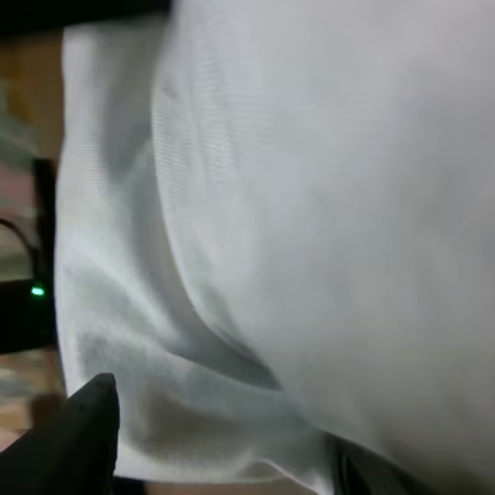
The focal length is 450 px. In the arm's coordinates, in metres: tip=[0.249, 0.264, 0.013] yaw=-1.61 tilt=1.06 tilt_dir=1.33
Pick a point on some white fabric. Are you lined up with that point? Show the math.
White fabric: at (365, 179)
Spot straight below the gripper: (254, 399)
Offset right in the image ≈ 0.017 m
Offset up in the image ≈ 0.050 m
Image right, in the arm's axes = (cos(yaw), sin(yaw)) = (cos(-1.61), sin(-1.61)) = (-0.039, -0.999)
Image up, in the arm's axes = (-sin(yaw), cos(yaw)) = (0.999, -0.039)
Move = offset right × image right + offset up × image up = 0.017 × (-0.039, -0.999) + 0.050 × (0.999, -0.039) = (0.049, -0.019) m
Goal = tip + move = (0.249, 0.264) + (0.049, -0.019) = (0.298, 0.245) m
Distance to move = √(0.049² + (-0.019)²) = 0.053 m
Lined up (within 0.02 m)? 0.053 ≥ 0.02, so no
